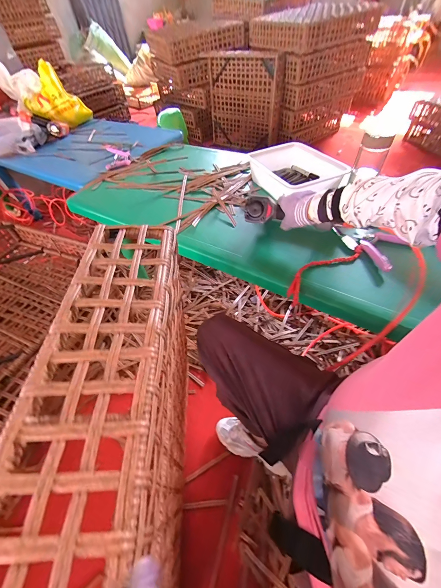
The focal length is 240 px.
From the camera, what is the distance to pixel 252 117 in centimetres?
194.3

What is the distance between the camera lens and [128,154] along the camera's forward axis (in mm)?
1016

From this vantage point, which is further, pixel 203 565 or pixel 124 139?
pixel 124 139

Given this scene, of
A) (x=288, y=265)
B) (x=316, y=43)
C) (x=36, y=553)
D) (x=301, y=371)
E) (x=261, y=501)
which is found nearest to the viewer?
(x=36, y=553)

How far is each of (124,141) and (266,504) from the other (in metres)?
1.49

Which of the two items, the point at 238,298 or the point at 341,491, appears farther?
the point at 238,298

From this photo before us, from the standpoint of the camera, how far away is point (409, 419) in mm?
187

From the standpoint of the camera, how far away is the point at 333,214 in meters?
0.45

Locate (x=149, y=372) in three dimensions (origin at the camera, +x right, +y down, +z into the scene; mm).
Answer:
(-78, 86, 265)

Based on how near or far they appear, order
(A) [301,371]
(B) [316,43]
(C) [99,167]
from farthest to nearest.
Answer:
(B) [316,43], (C) [99,167], (A) [301,371]

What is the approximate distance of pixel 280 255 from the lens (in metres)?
0.58

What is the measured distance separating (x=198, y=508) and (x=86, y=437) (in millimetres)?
634

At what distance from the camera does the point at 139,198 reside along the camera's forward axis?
0.84m

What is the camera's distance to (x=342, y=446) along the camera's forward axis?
8.95 inches

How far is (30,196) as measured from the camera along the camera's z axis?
159.1 cm

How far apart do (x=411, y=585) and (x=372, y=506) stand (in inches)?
1.58

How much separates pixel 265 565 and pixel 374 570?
1.975 ft

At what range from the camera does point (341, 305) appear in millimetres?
480

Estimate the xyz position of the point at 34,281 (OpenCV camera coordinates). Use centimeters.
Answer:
(-80.7, -5.6, 105.9)

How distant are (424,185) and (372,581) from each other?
410mm

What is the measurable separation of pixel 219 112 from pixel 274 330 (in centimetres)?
201.9

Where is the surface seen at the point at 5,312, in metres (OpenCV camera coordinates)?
(-0.840, 0.072, 0.953)

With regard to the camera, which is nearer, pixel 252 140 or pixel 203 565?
pixel 203 565
